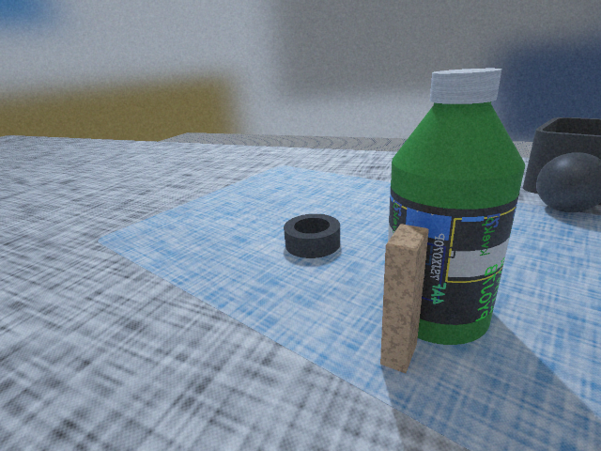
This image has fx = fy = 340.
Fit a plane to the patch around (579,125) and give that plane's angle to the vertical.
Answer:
0°
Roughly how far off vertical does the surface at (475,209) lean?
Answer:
1°
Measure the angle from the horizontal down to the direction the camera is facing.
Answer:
26°
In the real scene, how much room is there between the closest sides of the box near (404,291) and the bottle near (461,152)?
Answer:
6 millimeters
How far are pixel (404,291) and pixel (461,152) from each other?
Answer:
69 millimeters
